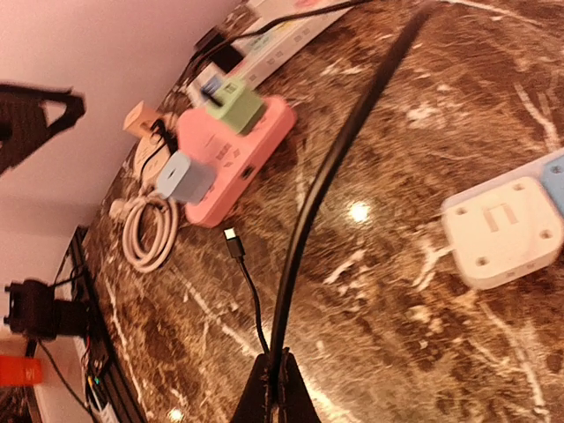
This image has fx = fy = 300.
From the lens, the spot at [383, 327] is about 20.1 cm away.
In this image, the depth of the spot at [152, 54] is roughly 44.6 cm.
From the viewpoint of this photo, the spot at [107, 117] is 46.8 cm away.
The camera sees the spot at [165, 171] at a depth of 26.6 cm.
